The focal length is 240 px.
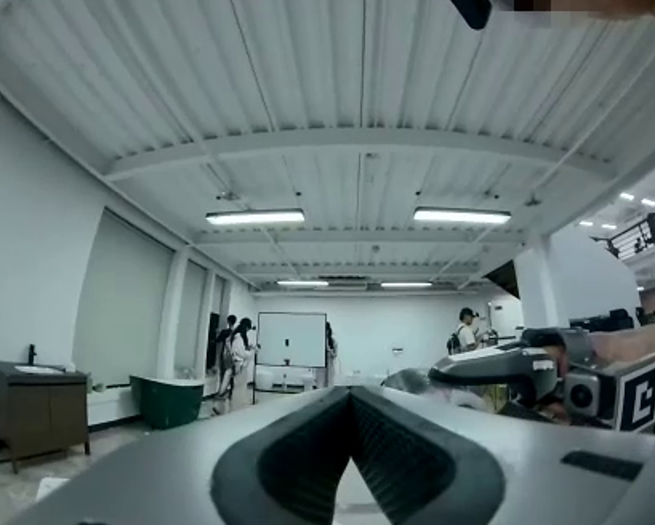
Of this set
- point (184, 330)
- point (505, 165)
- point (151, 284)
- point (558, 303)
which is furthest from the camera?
point (184, 330)

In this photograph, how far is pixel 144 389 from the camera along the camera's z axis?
2462 millimetres

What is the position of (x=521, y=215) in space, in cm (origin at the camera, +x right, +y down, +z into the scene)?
(295.4, -75.5, 303.9)

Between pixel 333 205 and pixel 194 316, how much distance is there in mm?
3645

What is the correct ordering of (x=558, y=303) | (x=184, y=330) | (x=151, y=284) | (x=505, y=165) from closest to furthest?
(x=505, y=165), (x=558, y=303), (x=151, y=284), (x=184, y=330)

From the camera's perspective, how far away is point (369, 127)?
1937mm

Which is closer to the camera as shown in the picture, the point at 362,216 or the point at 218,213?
the point at 218,213

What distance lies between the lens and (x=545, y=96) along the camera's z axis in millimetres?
1308

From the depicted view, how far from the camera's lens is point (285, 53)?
135.5 cm

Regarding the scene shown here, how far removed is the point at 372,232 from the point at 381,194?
0.985 metres

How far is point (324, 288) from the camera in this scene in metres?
5.057

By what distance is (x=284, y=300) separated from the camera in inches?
197.82

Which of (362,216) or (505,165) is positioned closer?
(505,165)

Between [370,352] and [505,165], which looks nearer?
[505,165]

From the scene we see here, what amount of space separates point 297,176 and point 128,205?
241.7 centimetres

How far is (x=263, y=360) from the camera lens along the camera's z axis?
406.1 cm

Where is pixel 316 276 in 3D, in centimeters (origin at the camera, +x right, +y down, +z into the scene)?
(-22.5, 27.0, 478.4)

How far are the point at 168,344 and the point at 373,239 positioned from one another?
3825mm

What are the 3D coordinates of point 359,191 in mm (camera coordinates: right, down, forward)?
(385, -876, 2879)

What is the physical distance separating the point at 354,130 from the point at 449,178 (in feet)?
4.308

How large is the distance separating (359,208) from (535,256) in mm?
3012

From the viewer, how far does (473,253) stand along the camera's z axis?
163.20 inches

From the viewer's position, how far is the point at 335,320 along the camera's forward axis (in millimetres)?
4819
